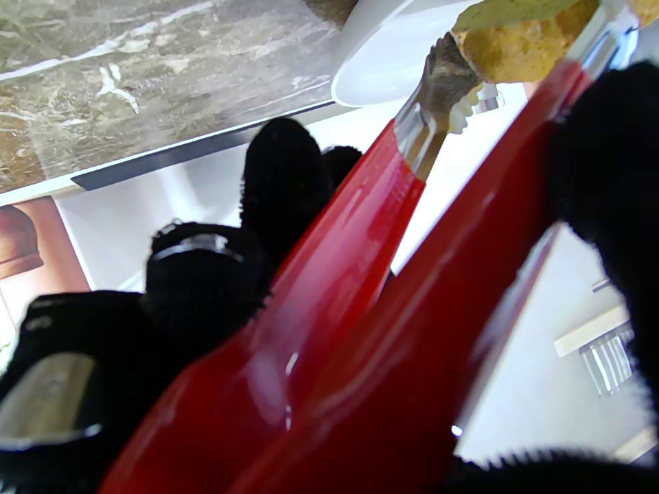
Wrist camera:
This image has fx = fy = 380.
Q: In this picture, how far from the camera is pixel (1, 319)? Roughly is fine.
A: About 15 in
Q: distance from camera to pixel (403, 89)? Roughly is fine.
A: About 13 in
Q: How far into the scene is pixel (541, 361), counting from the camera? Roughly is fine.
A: About 23 in
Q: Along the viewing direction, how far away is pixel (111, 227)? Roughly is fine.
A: About 17 in
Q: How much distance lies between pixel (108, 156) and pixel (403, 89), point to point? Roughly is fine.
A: About 11 in
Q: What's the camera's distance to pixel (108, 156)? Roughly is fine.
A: About 13 in
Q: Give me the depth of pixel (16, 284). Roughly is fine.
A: About 15 in
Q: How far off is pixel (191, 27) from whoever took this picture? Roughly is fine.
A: About 7 in
